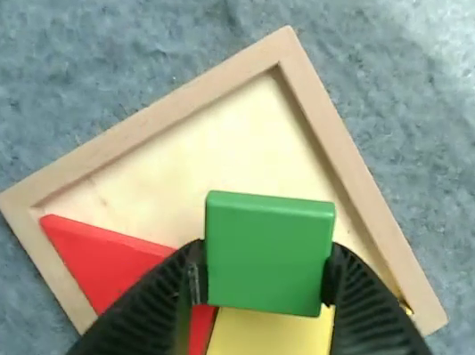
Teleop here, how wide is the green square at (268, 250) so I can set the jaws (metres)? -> 0.034 metres
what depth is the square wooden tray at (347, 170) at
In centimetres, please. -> 14.1 centimetres
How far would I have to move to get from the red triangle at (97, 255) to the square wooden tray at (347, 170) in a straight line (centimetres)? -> 9.4 centimetres
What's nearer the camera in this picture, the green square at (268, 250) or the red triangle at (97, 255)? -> the green square
